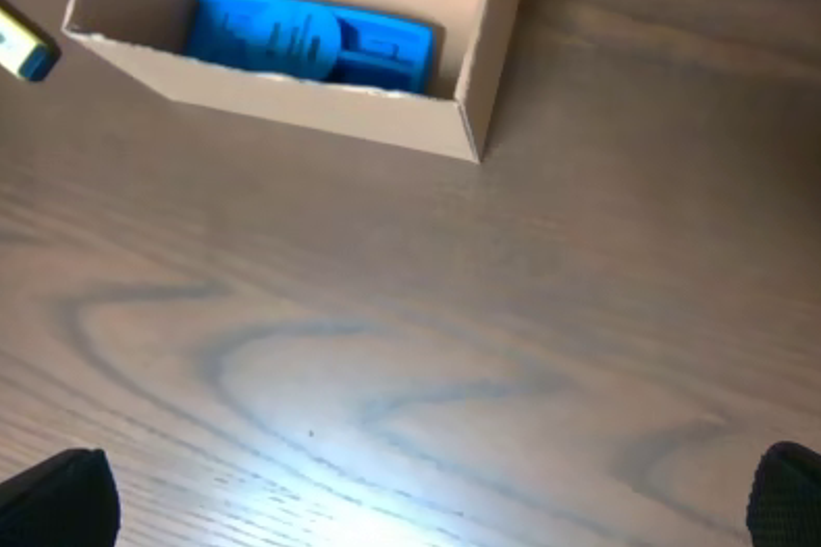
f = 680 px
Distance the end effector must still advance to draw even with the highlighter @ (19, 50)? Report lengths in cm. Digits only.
34.6
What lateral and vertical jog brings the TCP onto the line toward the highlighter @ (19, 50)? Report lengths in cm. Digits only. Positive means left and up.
+24.9, +1.2
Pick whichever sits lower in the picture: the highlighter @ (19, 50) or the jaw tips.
the jaw tips
